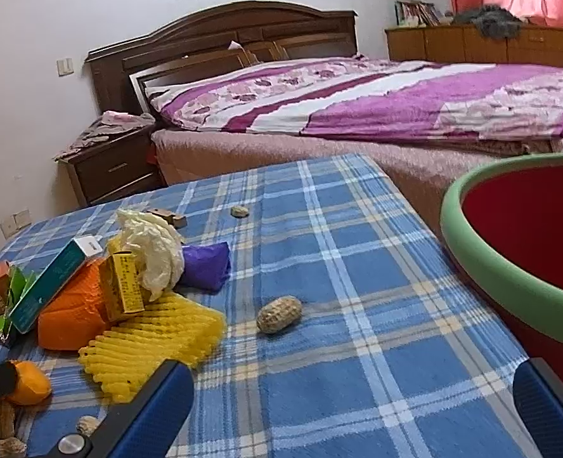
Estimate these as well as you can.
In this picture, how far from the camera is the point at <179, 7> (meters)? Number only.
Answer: 2.042
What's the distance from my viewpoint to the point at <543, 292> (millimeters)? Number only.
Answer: 169
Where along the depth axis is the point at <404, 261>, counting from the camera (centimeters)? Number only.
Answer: 26.5
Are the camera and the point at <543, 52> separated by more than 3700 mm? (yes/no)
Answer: No
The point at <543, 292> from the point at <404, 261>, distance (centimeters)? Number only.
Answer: 10.9
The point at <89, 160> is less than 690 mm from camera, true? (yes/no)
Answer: No
